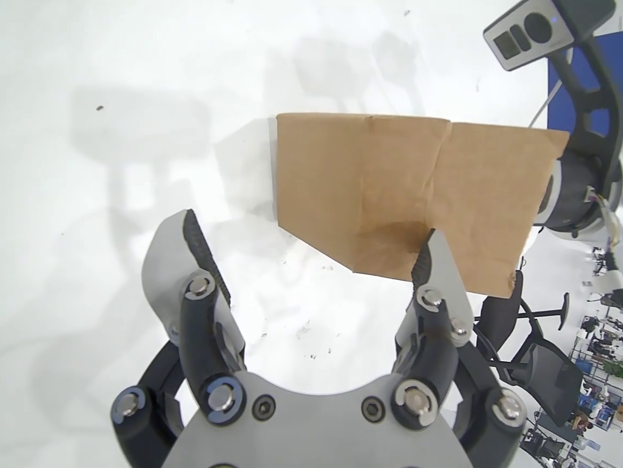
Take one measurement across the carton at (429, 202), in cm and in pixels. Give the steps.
Actual span ≈ 14.8 cm
Endpoints: (276, 187), (536, 214)
Apparent span = √((536 − 276)² + (214 − 187)²) = 261 px
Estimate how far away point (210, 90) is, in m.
0.16
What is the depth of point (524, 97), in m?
0.43
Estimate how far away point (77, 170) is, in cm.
12.9
